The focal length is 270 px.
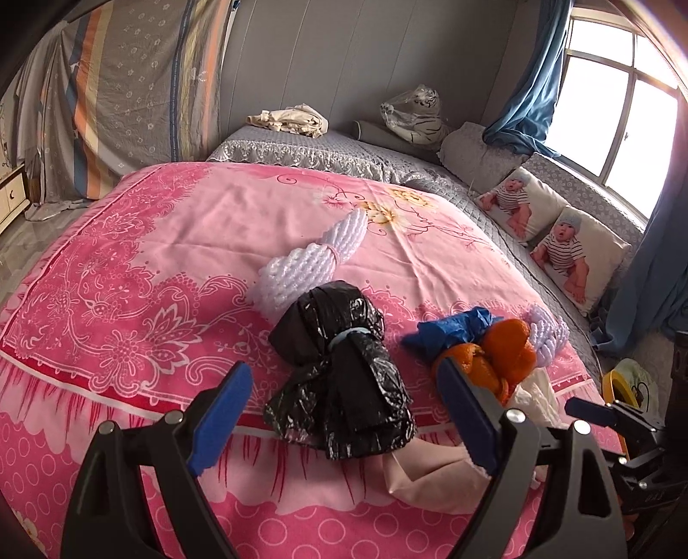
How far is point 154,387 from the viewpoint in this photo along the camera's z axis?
0.12 meters

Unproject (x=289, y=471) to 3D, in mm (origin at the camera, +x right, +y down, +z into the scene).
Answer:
(-29, 95, 115)

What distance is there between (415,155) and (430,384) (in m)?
2.00

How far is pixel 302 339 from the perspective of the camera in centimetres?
15.9

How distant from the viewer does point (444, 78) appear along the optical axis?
5.238ft

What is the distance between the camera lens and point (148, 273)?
0.624 ft

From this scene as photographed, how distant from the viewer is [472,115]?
1.83m

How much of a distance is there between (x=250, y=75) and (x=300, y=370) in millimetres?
2202

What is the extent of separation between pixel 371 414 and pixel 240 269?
0.559ft

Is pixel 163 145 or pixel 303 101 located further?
pixel 303 101

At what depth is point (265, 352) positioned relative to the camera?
0.568 ft

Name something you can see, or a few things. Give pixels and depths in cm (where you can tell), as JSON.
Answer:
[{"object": "pink floral bedspread", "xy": [151, 267], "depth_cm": 19.6}, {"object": "white foam net", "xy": [310, 267]}, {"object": "crumpled black plastic bag", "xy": [344, 366], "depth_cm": 14.3}]

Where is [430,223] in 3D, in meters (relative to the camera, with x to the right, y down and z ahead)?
(0.139, -0.112, 0.406)

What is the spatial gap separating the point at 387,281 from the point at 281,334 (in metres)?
0.13

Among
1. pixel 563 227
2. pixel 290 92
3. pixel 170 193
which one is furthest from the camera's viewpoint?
pixel 290 92

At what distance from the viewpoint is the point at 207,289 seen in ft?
0.65

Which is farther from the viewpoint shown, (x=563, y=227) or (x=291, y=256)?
(x=563, y=227)

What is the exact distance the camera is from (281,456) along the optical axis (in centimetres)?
12.1
